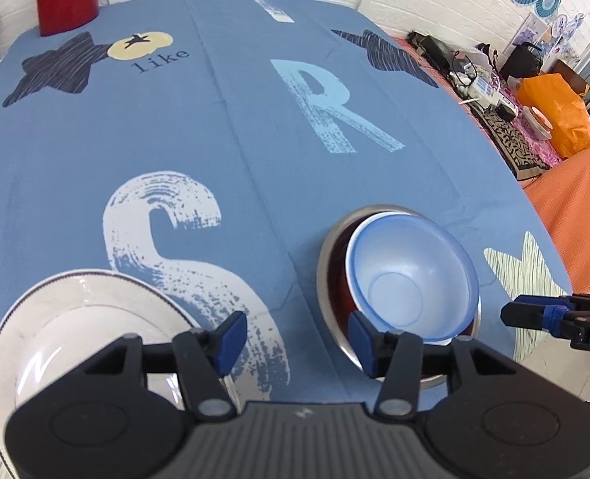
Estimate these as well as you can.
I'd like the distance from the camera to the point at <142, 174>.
0.26 m
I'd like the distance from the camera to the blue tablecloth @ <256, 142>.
0.31 m
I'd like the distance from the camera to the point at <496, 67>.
0.96 m
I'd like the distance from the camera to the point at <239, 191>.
0.28 m
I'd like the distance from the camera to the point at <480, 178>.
0.40 m
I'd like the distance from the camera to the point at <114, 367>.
0.08 m
